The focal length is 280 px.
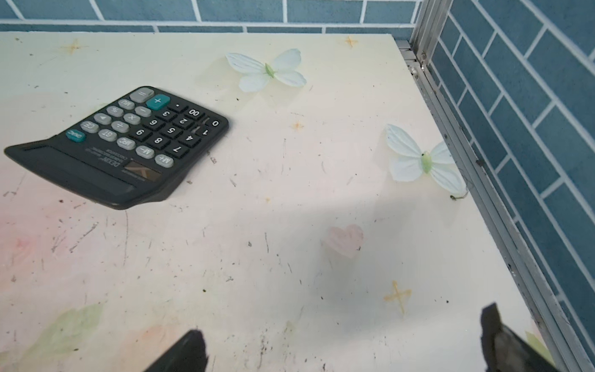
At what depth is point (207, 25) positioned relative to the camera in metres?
0.453

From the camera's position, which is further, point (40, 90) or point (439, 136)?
point (40, 90)

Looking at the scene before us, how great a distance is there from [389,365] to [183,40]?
0.457 metres

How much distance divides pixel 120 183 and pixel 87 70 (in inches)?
8.30

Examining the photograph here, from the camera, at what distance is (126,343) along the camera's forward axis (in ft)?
0.777

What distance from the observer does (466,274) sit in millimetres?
254

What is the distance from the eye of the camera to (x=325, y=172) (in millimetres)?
315

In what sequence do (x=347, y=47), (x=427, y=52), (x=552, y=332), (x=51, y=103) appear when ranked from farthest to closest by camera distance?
(x=427, y=52)
(x=347, y=47)
(x=51, y=103)
(x=552, y=332)

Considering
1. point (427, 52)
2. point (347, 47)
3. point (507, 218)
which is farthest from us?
point (427, 52)

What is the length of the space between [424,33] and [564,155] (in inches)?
11.76

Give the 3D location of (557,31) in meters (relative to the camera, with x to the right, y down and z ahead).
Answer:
(0.271, -0.151, 0.255)

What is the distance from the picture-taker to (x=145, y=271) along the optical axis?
0.265 m

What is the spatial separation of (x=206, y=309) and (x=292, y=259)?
0.077 m

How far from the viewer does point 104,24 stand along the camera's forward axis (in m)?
0.446

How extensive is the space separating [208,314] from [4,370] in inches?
5.14

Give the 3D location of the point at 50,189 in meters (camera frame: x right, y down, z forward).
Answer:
(-0.229, 0.002, 0.312)

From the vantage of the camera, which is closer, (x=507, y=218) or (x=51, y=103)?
(x=507, y=218)

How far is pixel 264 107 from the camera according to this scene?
36.8 cm

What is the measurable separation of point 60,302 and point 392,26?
1.736ft

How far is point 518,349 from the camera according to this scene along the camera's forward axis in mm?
71

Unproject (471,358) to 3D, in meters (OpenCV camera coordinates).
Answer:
(0.143, 0.133, 0.218)

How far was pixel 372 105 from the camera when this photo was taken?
37.3 centimetres
